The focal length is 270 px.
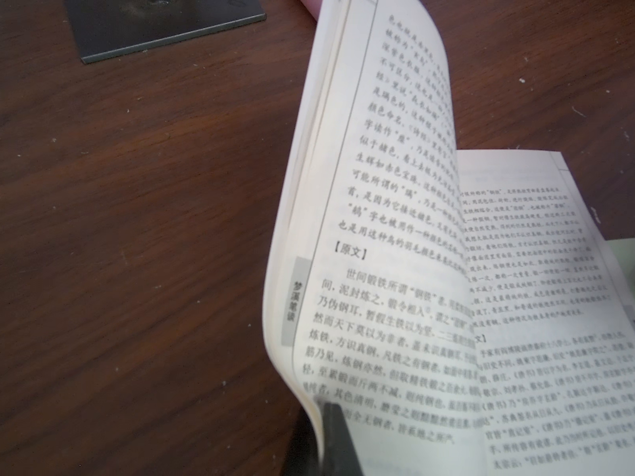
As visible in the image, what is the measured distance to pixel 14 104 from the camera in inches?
7.24

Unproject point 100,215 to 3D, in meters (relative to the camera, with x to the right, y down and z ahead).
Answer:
(-0.128, -0.012, 0.160)

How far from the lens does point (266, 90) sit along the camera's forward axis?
0.660 ft

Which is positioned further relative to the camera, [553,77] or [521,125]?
[553,77]

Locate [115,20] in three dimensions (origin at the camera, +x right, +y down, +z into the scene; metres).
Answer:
(-0.154, -0.155, 0.212)

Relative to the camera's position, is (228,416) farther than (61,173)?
No

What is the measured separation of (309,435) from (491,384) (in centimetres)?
10.7

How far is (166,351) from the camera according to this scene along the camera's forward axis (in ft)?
0.445

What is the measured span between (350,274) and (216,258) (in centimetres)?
9.2

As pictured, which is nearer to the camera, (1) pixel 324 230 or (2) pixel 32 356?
(1) pixel 324 230

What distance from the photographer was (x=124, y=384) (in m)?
0.130

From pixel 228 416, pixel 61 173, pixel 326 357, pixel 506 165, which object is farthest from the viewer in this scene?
pixel 506 165

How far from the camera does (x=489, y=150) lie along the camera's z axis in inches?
7.66

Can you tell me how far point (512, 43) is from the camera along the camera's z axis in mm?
240

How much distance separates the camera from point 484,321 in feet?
0.471

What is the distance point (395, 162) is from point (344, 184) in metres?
0.023

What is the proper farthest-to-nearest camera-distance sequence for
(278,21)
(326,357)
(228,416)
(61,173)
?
(278,21) > (61,173) > (228,416) > (326,357)

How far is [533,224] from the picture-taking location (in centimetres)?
17.4

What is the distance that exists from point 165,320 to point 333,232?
106 millimetres

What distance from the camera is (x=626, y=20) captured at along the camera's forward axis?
264 mm

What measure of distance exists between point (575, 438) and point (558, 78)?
25.5cm

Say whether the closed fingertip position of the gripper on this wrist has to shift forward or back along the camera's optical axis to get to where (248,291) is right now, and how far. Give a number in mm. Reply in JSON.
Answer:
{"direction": "forward", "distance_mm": 55}

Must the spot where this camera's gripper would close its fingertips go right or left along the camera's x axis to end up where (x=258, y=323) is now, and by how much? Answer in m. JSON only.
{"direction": "left", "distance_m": 0.034}

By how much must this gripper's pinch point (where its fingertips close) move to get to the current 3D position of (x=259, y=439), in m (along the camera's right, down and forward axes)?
(-0.029, 0.036, 0.031)

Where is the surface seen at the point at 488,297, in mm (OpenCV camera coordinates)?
(98, 32, 150)

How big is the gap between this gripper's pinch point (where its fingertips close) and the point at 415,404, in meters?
0.035

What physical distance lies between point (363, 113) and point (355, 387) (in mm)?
93
